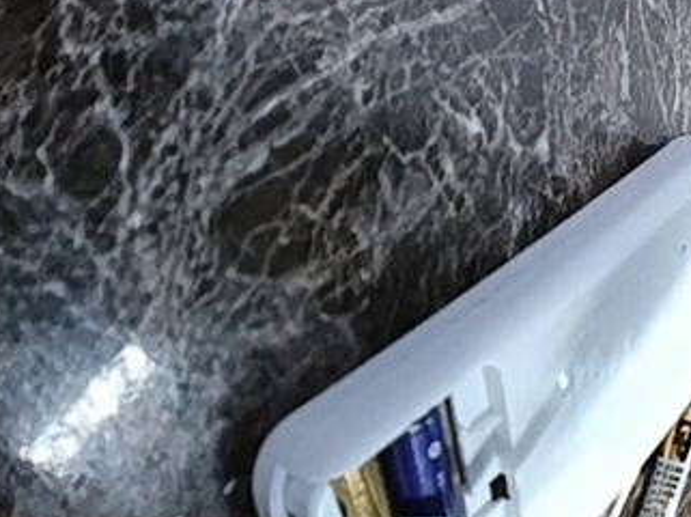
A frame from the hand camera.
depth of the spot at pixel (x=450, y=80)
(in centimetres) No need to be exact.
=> Approximately 11 centimetres.
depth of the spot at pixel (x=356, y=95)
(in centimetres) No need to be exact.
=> Approximately 10 centimetres.
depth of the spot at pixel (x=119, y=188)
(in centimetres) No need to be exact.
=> Approximately 7 centimetres.
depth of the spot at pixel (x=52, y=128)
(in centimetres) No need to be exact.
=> Approximately 7 centimetres.
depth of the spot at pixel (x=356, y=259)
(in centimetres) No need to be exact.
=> Approximately 10 centimetres.
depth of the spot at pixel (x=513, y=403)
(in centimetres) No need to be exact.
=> Approximately 10 centimetres.
